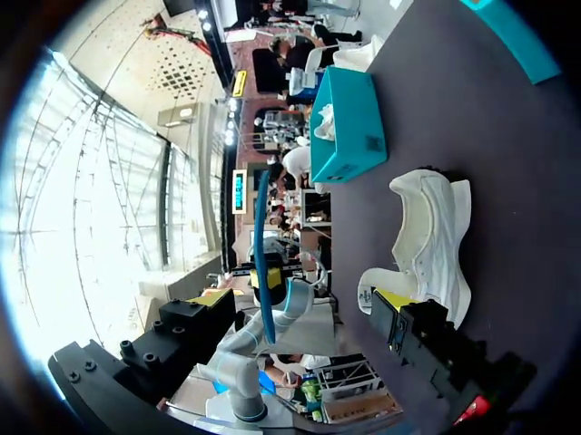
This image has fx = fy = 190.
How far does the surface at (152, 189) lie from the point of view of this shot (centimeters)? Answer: Depth: 489.3 cm.
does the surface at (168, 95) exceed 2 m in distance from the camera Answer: Yes.
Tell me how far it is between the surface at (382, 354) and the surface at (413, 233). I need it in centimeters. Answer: Around 41.6 cm, point to point.
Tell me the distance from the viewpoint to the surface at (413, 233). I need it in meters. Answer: The camera is 0.257 m from the surface at (413, 233).
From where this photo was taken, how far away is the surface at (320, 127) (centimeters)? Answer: I'd estimate 68.9 cm.
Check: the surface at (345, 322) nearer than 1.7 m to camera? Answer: Yes.
